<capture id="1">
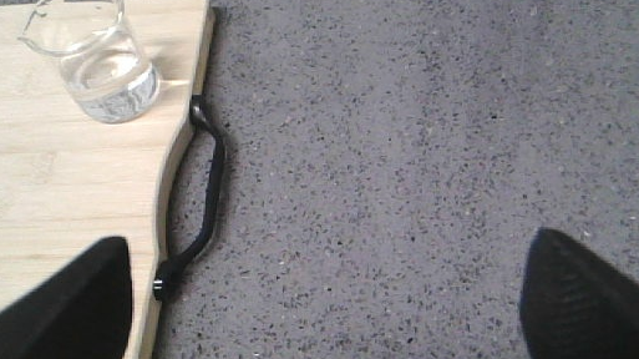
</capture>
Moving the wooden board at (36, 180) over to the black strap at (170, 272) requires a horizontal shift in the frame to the right.
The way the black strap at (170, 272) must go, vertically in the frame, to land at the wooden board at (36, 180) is up.
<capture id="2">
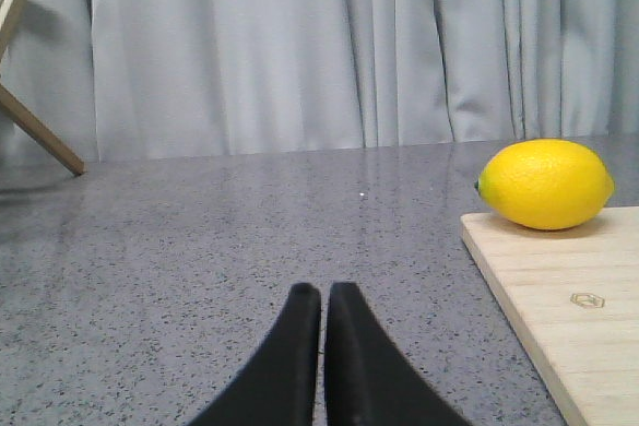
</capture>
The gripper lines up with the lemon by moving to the right.
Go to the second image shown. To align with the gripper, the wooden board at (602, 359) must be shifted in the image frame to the left.
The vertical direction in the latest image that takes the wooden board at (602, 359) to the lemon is up.
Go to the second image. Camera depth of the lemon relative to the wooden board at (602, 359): farther.
